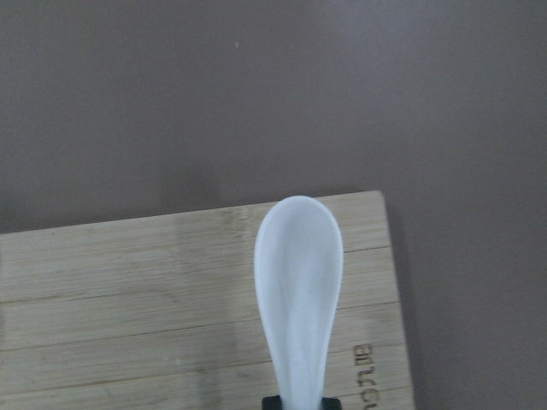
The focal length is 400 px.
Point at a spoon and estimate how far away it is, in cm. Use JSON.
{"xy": [299, 251], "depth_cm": 17.9}
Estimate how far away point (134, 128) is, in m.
0.255
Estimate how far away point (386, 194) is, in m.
0.251
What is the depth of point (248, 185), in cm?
25.0
